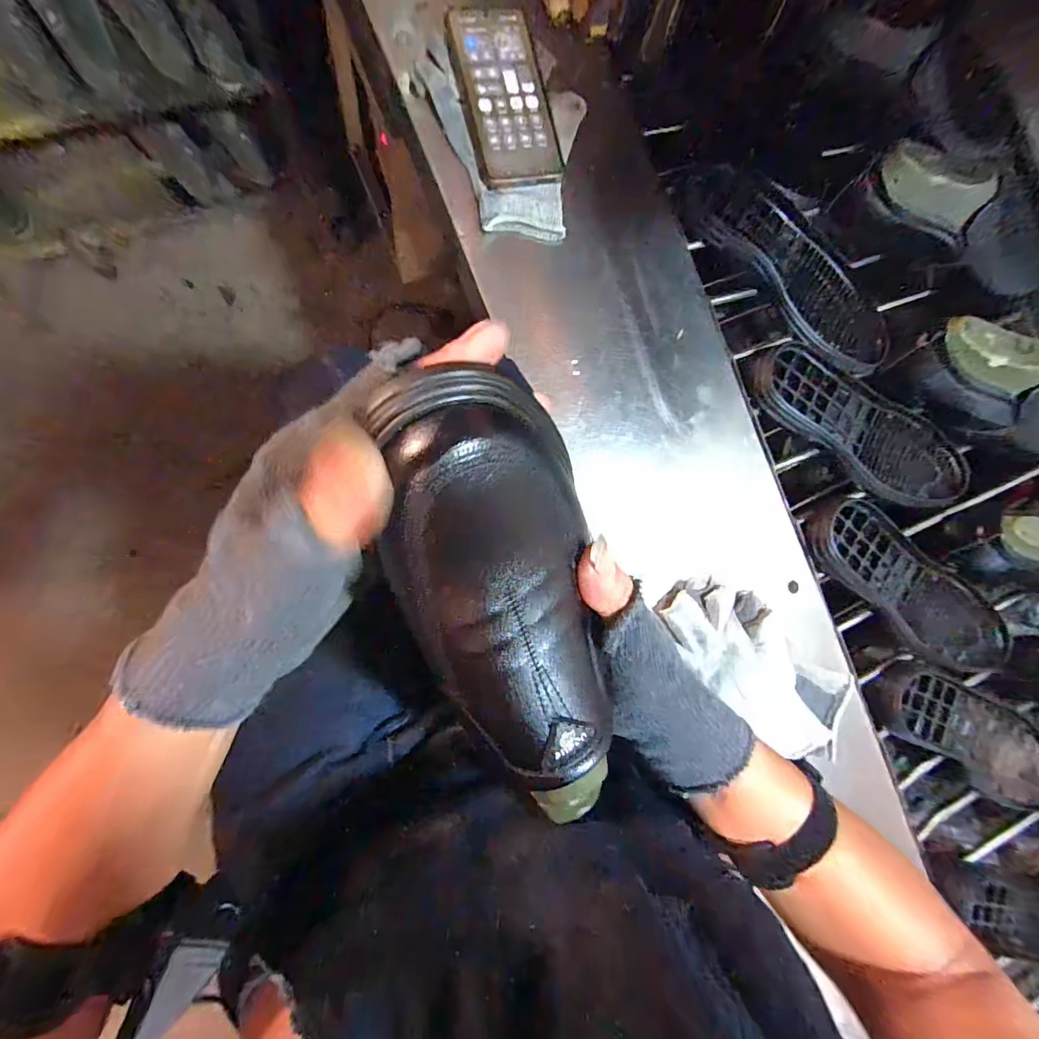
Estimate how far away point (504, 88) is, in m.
0.423
